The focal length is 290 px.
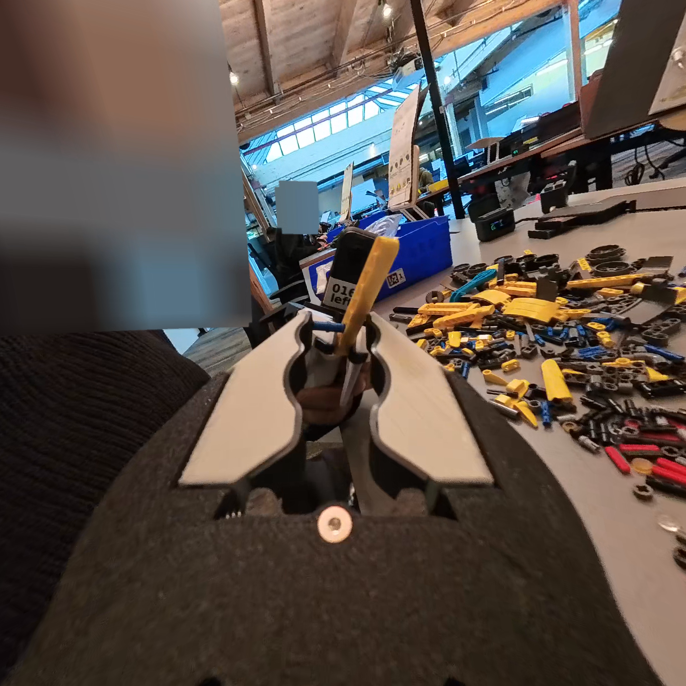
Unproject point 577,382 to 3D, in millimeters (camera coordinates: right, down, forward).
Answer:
(178, 30, 219)

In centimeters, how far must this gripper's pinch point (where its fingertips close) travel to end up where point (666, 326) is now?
27.7

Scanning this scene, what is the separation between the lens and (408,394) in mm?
86

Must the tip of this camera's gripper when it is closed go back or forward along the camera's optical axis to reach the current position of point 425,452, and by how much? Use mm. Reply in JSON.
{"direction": "back", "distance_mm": 83}

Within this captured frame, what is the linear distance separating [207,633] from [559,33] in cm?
809.5

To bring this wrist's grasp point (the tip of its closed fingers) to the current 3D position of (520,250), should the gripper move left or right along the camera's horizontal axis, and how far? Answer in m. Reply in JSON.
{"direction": "right", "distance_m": 0.336}

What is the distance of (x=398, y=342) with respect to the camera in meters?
0.110

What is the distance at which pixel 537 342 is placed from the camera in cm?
28.7

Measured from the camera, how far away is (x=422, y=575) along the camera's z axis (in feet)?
0.151

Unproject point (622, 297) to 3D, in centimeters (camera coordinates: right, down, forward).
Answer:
(28.1, -4.6, 28.9)

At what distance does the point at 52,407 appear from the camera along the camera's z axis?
16.6cm

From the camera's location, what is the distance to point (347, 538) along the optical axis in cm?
5.1

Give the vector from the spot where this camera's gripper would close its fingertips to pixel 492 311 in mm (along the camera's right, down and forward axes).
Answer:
(179, -23, 193)

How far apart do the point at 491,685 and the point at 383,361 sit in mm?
74

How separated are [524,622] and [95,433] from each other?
22.3 cm

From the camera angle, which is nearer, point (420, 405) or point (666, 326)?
point (420, 405)

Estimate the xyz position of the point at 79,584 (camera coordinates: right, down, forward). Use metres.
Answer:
(-0.044, 0.040, 0.048)

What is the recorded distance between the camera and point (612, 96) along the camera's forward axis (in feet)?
1.243

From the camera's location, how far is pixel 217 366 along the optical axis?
3.015 metres

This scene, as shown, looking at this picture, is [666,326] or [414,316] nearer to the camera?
[666,326]

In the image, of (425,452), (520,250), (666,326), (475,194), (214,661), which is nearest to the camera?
(214,661)

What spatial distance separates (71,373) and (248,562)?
208mm

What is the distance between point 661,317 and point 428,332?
21.0cm

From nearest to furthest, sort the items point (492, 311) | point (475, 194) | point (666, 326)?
point (666, 326) → point (492, 311) → point (475, 194)

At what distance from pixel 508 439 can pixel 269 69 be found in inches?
241.97

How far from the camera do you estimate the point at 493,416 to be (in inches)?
3.12

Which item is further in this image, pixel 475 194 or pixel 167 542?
pixel 475 194
